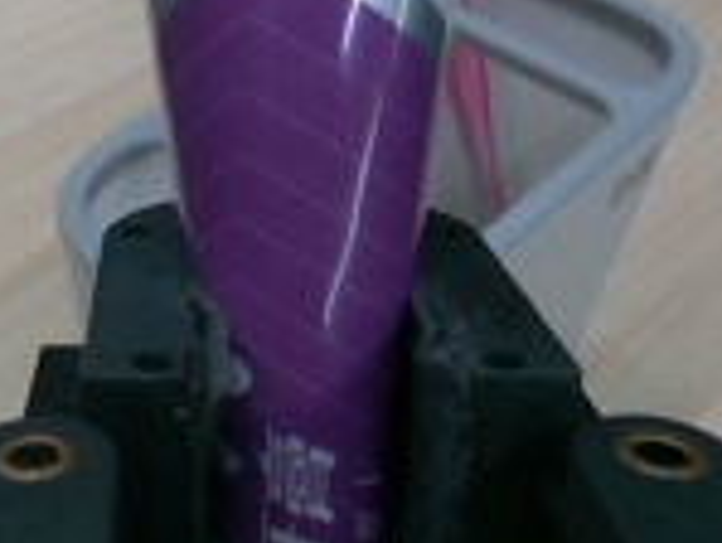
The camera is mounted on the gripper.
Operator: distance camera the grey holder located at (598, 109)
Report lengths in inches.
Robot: Roughly 9.5 inches.
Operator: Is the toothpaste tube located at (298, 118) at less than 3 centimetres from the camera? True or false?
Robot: False
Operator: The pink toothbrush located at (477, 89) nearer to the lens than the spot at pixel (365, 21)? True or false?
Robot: False
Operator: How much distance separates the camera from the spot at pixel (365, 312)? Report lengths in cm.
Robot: About 7.7 centimetres from the camera.
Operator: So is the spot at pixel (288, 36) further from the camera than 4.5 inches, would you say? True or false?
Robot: False
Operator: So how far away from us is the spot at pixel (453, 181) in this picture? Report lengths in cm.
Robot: Estimated at 29.2 centimetres.
